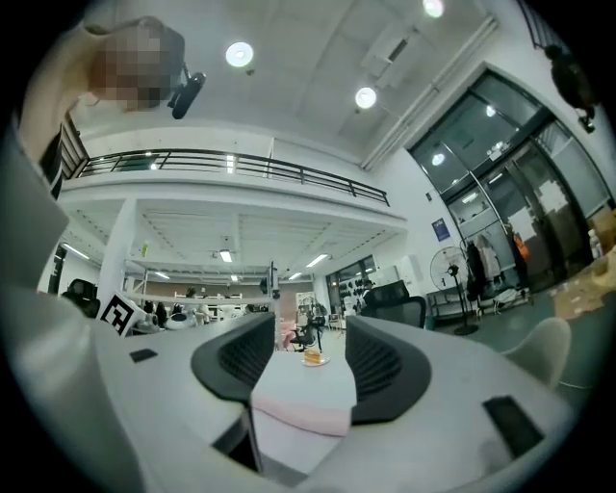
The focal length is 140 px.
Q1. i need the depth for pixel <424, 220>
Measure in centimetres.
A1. 289

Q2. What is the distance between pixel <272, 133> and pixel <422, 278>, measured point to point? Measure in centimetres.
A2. 523

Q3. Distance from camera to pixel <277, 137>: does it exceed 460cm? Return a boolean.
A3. False

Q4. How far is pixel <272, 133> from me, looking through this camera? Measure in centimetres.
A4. 325

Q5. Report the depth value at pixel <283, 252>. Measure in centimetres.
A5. 432

